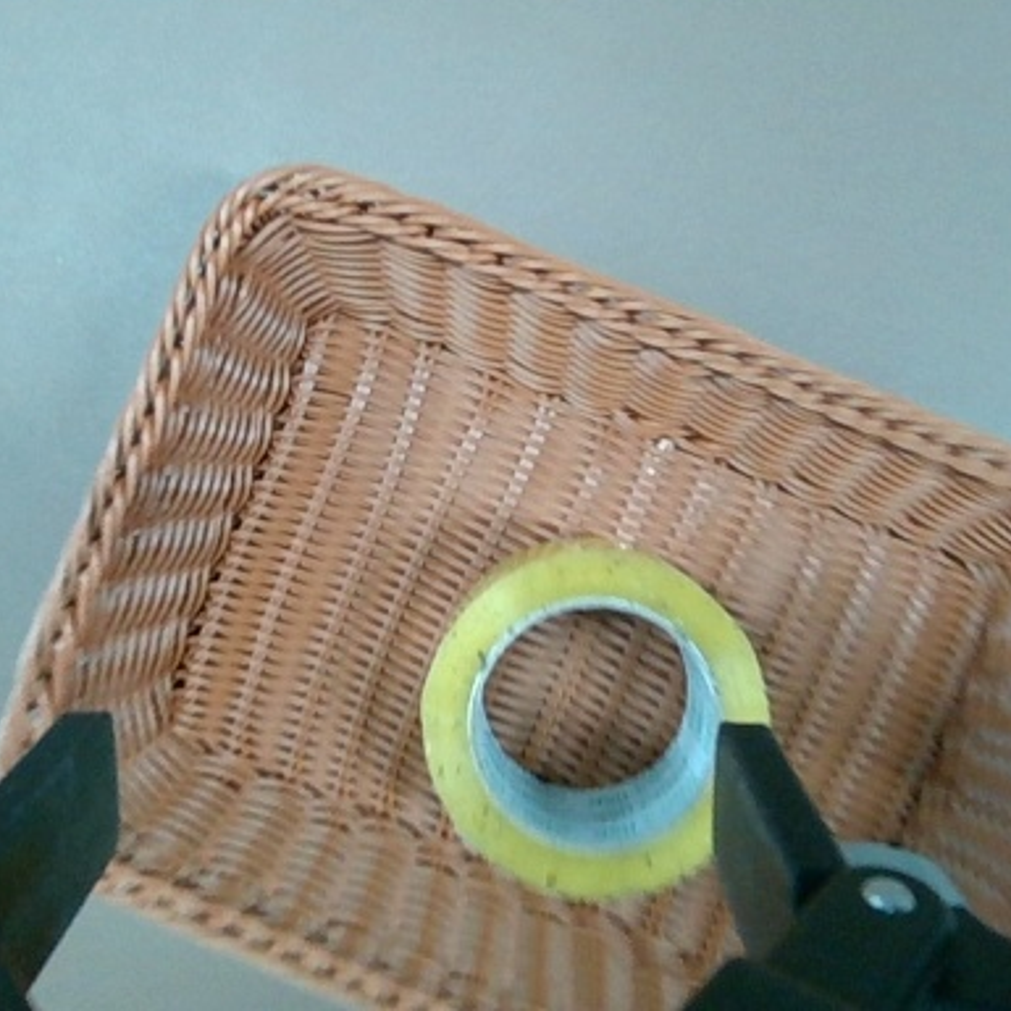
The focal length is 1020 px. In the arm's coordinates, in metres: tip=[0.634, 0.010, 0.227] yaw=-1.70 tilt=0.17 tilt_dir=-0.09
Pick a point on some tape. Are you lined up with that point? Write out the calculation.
Tape: at (626, 838)
Where the gripper would land: (455, 623)
Offset right in the image: about 0.055 m
Offset up in the image: about -0.072 m
Image right, in the arm's axes = (cos(yaw), sin(yaw)) = (cos(-1.70), sin(-1.70)) = (-0.129, -0.992)
Image up, in the arm's axes = (-sin(yaw), cos(yaw)) = (0.992, -0.129)
Move = offset right * image right + offset up * image up = 0.055 * (-0.129, -0.992) + (-0.072) * (0.992, -0.129) = (-0.079, -0.045) m
New position = tip + move = (0.634, 0.010) + (-0.079, -0.045) = (0.555, -0.035) m
Length of the move = sqrt((-0.079)^2 + (-0.045)^2) = 0.091 m
Lined up (within 0.02 m)? 0.091 >= 0.02, so no
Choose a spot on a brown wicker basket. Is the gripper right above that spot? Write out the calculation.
Brown wicker basket: at (387, 400)
Where the gripper would land: (455, 623)
Offset right in the image: about -0.025 m
Offset up in the image: about 0.077 m
Image right, in the arm's axes = (cos(yaw), sin(yaw)) = (cos(-1.70), sin(-1.70)) = (-0.129, -0.992)
Image up, in the arm's axes = (-sin(yaw), cos(yaw)) = (0.992, -0.129)
Move = offset right * image right + offset up * image up = -0.025 * (-0.129, -0.992) + 0.077 * (0.992, -0.129) = (0.080, 0.015) m
New position = tip + move = (0.634, 0.010) + (0.080, 0.015) = (0.714, 0.025) m
Length of the move = sqrt(0.080^2 + 0.015^2) = 0.081 m
Lined up (within 0.02 m)? 0.081 >= 0.02, so no
